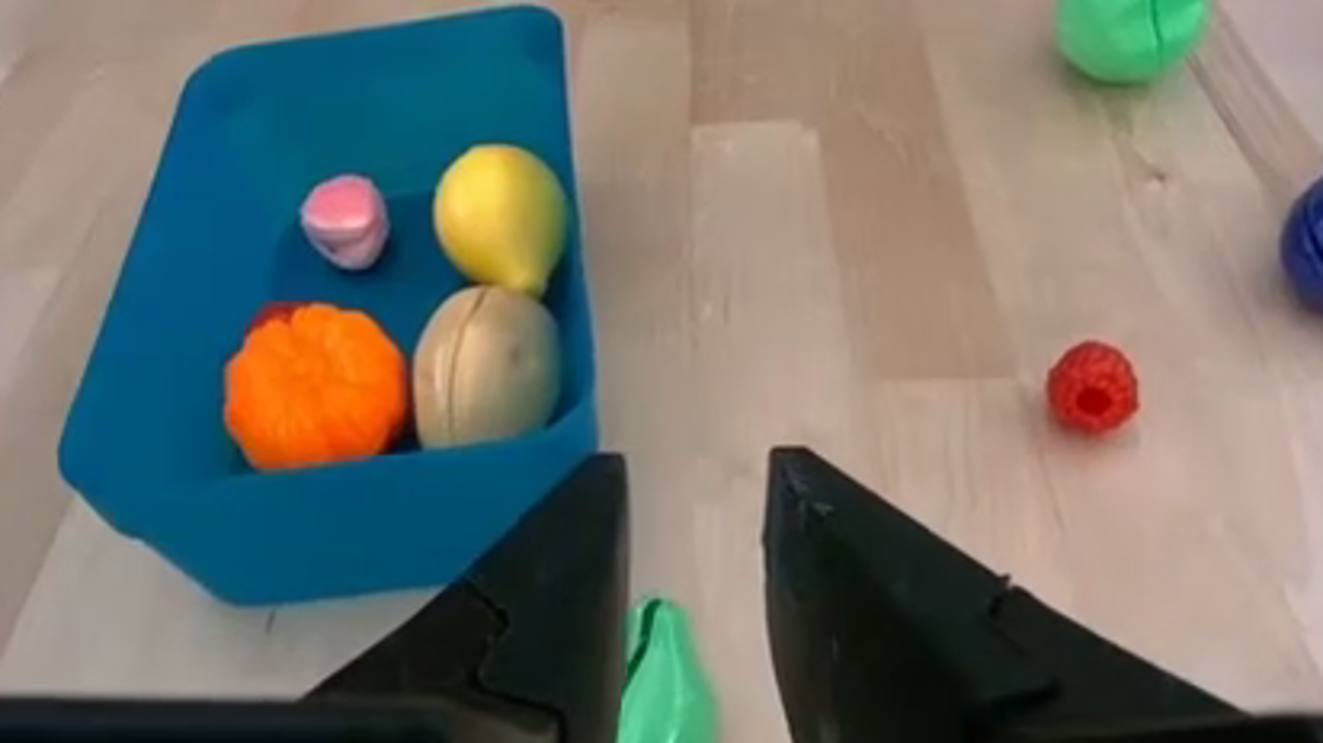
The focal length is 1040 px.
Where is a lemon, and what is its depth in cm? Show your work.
Location: (501, 206)
Endpoints: (437, 201), (565, 231)
Size in the image = √((565 - 437)² + (231 - 201)²) = 131 px
Real size ≈ 4.1 cm
Depth = focal length · real size / size in the image = 1040 · 4.1 / 131 = 32.5 cm
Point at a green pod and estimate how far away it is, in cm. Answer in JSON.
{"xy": [667, 702], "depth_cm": 21.6}
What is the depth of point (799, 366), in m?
0.313
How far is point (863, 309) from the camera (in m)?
0.326
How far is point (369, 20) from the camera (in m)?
0.494
